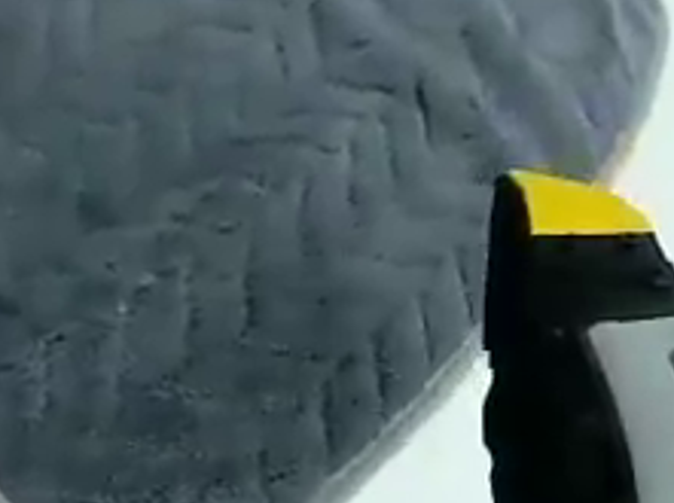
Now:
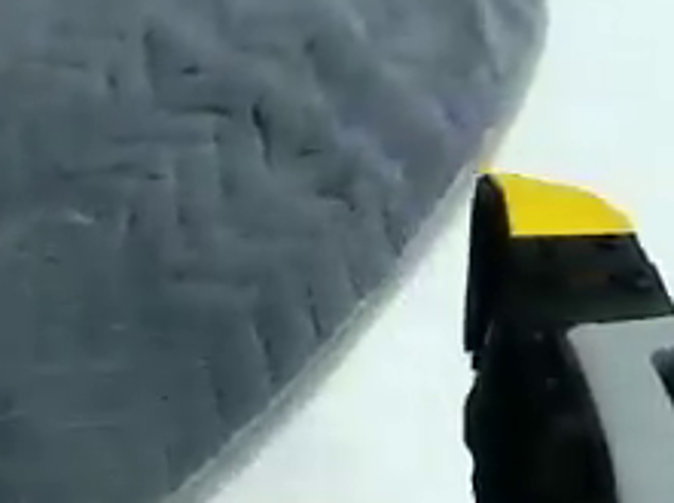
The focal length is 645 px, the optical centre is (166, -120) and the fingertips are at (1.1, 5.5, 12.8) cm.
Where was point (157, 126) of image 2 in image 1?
[324, 100]
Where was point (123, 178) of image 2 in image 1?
[296, 149]
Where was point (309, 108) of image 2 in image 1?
[467, 93]
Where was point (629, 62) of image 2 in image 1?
out of view
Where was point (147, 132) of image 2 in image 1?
[315, 105]
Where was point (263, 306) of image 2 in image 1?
[428, 290]
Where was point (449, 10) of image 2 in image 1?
[587, 11]
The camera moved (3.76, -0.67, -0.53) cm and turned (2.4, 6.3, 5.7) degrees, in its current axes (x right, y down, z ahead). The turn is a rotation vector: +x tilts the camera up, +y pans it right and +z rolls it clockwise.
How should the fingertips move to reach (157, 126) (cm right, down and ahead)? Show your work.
Same point in image 1: (324, 100)
Lens distortion: too large to triangulate
Depth ≈ 19.1 cm
Right of the camera ≈ -0.3 cm
Down from the camera ≈ 7.7 cm
Offset = (right, down, depth) − fingertips = (-0.3, 7.7, 19.1) − (1.1, 5.5, 12.8) = (-1.4, 2.2, 6.3) cm
If I closed now, would that point be between the fingertips? no
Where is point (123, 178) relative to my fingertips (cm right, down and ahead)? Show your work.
Same point in image 1: (296, 149)
Lens distortion: too large to triangulate
Depth ≈ 17.3 cm
Right of the camera ≈ -1.3 cm
Down from the camera ≈ 8.7 cm
Offset = (right, down, depth) − fingertips = (-1.3, 8.7, 17.3) − (1.1, 5.5, 12.8) = (-2.4, 3.2, 4.5) cm
If I closed now, would that point be between the fingertips? no
